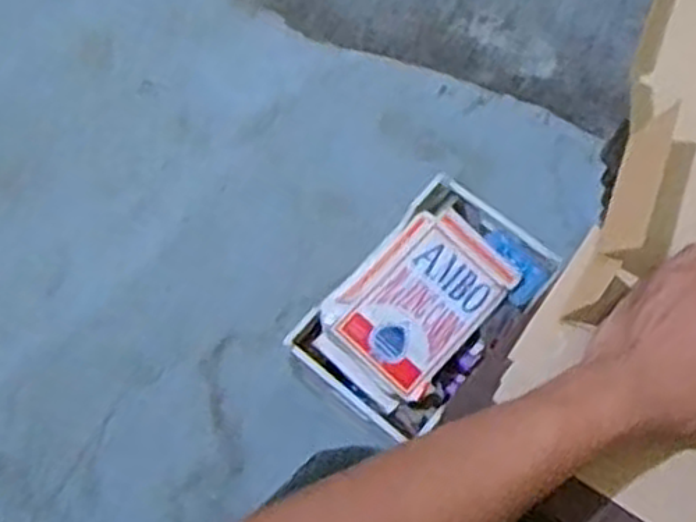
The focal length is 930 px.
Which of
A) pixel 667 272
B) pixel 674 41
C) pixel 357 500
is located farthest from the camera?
pixel 674 41

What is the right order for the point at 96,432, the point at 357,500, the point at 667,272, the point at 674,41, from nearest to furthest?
the point at 357,500 < the point at 667,272 < the point at 674,41 < the point at 96,432

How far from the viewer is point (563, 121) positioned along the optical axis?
1311 millimetres

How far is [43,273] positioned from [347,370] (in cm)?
47.0

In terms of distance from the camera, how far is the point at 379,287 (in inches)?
43.15

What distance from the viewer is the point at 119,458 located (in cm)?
117.4

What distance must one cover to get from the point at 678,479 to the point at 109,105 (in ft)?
3.498

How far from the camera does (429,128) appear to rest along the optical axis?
129.8cm

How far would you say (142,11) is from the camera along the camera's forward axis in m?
1.421

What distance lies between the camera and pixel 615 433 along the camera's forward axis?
47.9 centimetres

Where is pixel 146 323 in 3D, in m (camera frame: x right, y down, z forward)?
(-0.267, 0.083, 1.237)

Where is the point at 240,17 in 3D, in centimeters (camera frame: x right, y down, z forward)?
(-16.0, -36.1, 138.5)

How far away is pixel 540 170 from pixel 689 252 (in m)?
0.740

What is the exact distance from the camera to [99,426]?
1.193 meters

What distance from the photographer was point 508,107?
1.326 metres

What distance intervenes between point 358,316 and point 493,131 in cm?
38.0

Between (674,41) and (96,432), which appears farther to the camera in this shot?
(96,432)

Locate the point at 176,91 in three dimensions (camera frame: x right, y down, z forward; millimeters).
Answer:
(-249, -246, 1356)

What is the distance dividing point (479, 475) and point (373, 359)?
24.36 inches

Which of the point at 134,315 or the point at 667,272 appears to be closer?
the point at 667,272

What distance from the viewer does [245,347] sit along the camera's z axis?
120.7cm

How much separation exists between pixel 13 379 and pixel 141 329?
0.181 metres

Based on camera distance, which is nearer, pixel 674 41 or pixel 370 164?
pixel 674 41
